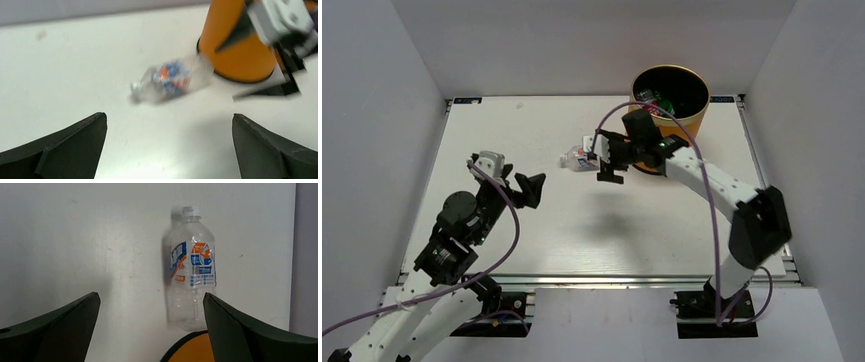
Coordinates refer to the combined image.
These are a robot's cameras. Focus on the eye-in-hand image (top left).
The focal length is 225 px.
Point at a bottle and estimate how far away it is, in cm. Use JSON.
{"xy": [169, 76], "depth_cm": 48.6}
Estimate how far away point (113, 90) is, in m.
0.519
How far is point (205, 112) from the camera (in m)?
0.521
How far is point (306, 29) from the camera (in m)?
0.200
